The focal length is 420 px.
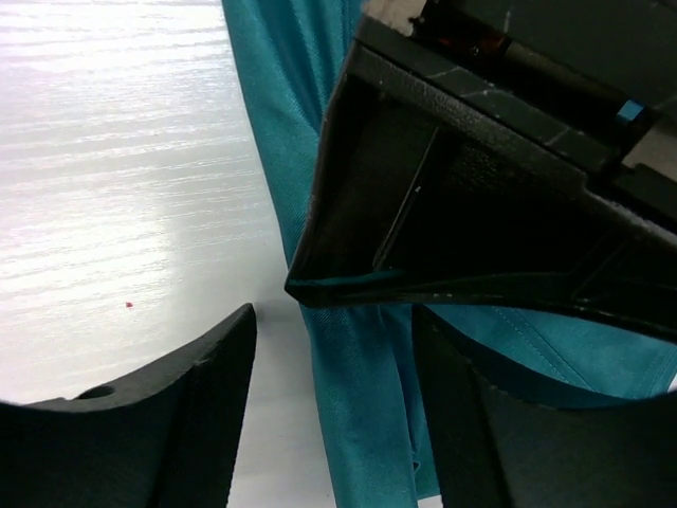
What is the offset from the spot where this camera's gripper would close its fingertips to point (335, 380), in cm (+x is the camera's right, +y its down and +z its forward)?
(0.2, 2.6, 0.5)

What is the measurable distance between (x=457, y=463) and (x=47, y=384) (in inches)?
5.44

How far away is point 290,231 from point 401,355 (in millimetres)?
65

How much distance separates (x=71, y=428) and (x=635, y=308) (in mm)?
91

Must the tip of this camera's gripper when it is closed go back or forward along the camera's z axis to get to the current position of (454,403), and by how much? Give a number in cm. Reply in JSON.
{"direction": "back", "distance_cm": 5.0}

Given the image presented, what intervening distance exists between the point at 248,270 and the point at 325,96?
6.7 cm

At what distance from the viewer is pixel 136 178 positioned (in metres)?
0.136

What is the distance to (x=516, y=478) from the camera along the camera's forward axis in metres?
0.065

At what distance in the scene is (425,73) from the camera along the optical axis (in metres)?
0.069

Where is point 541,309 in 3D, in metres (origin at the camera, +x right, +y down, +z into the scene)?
(0.042, 0.011, 0.085)

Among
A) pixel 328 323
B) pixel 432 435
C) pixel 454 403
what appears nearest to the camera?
pixel 454 403

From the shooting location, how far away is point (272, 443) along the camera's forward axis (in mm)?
167

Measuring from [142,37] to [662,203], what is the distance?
0.462 feet

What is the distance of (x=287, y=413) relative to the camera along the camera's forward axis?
6.53 inches

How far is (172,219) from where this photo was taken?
141 millimetres

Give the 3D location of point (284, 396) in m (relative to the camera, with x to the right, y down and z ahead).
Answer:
(-0.021, 0.056, 0.164)

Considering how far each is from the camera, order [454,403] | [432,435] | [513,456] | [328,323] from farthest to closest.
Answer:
[328,323]
[432,435]
[454,403]
[513,456]

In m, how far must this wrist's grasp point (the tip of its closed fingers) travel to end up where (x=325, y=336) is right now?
0.009

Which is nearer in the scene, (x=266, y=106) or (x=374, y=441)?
(x=266, y=106)

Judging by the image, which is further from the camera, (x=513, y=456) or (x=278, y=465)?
(x=278, y=465)

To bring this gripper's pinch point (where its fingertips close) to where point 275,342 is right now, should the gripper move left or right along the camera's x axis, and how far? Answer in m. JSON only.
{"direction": "left", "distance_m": 0.021}

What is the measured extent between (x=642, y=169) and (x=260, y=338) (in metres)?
0.129

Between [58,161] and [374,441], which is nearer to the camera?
[58,161]

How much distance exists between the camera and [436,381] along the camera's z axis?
0.116m

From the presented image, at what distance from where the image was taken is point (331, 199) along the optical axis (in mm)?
104

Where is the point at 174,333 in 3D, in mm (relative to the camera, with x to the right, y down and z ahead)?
(-59, 29, 149)

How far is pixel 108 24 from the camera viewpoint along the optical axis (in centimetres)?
12.4
